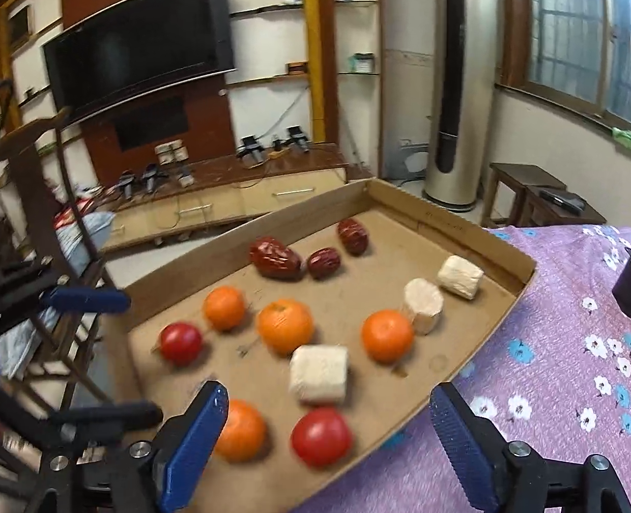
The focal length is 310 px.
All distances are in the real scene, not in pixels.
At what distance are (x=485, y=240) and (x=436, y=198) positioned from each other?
1.81 m

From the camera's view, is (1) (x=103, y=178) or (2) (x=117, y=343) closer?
(2) (x=117, y=343)

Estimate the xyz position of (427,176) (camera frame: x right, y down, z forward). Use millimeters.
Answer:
(719, -538, 1921)

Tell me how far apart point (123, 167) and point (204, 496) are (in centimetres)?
225.7

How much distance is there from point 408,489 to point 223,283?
0.719 ft

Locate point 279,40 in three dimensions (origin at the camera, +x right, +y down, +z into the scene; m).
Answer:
(-0.225, -1.323, 1.565)

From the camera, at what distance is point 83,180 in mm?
1810

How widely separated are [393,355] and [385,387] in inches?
0.82

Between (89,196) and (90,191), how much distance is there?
0.08 meters

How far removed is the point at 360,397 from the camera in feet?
0.58

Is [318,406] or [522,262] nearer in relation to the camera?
[318,406]

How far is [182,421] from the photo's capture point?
7.9 cm

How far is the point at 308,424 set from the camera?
5.49 inches

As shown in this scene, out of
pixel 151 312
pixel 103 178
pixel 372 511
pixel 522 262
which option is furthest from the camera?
pixel 103 178

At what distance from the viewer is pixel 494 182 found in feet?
4.43

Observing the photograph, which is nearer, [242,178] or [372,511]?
[372,511]

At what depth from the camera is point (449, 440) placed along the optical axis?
83 mm

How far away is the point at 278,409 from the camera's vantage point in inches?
6.75

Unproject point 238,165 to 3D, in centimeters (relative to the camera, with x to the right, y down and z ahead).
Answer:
(-46.0, -55.7, 179.6)

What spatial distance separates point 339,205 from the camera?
0.33m

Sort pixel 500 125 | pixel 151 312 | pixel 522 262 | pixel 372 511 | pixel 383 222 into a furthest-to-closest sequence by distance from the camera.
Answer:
pixel 500 125 → pixel 383 222 → pixel 151 312 → pixel 522 262 → pixel 372 511

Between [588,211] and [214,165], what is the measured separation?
6.659 feet

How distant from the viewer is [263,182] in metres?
1.66
